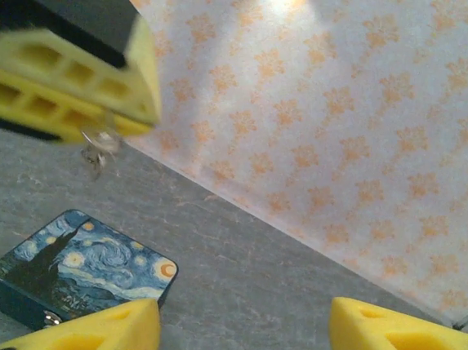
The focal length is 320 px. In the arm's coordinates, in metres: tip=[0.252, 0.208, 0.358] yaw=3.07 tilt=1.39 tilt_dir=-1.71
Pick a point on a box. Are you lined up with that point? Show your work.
Box: pixel (85, 273)
Where the gripper would land if lowered vertically: below the image
Gap right in the image ~ -0.100 m
Gap up in the image ~ 0.186 m
Image right, in the arm's axes = (cos(yaw), sin(yaw)) = (cos(3.07), sin(3.07)) = (-0.997, 0.072)
Image up, in the arm's axes = (-sin(yaw), cos(yaw)) = (-0.072, -0.997)
Move = gap right * image right + gap up * image up = -0.100 * (-0.997, 0.072) + 0.186 * (-0.072, -0.997) = (0.086, -0.193) m
Goal = tip + move = (0.252, 0.208) + (0.086, -0.193) = (0.338, 0.015) m
Distance to move = sqrt(0.086**2 + (-0.193)**2) = 0.211 m
Lined up (within 0.02 m)? 0.211 >= 0.02, so no
